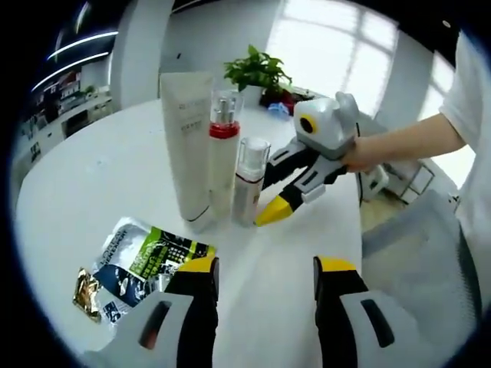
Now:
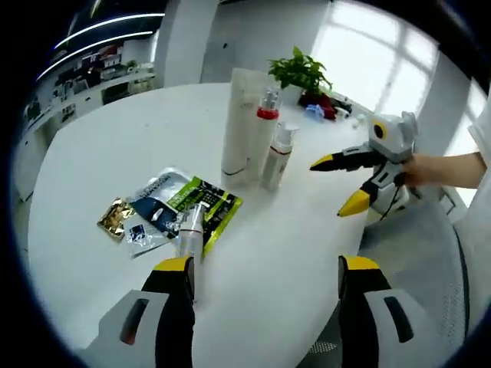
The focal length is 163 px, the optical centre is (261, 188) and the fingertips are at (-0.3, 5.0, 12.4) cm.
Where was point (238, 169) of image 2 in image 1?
[202, 210]
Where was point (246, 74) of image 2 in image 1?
[182, 81]
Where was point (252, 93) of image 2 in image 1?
[196, 106]
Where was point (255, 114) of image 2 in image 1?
[208, 134]
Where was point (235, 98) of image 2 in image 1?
[173, 119]
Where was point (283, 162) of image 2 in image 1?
[255, 192]
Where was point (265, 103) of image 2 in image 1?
[220, 116]
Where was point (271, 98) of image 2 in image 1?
[226, 108]
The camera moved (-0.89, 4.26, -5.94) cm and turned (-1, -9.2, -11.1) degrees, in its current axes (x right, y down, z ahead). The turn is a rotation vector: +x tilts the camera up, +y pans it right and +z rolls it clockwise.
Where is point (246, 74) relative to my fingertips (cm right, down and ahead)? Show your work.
Match in image 1: (182, 81)
Lens distortion: too large to triangulate
Depth ≈ 15.3 cm
Right of the camera ≈ -1.8 cm
Down from the camera ≈ -13.2 cm
From the fingertips = (right, down, depth) - fingertips = (-1.8, -13.2, 15.3) - (-0.3, 5.0, 12.4) = (-1.5, -18.2, 2.9) cm
Would the fingertips close on that exact spot? no
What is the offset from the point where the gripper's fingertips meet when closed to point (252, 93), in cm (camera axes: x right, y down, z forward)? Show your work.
Match in image 1: (196, 106)
Lens distortion: too large to triangulate
Depth ≈ 17.7 cm
Right of the camera ≈ -1.1 cm
Down from the camera ≈ -11.9 cm
From the fingertips = (right, down, depth) - fingertips = (-1.1, -11.9, 17.7) - (-0.3, 5.0, 12.4) = (-0.8, -16.9, 5.3) cm
Would the fingertips close on that exact spot? no
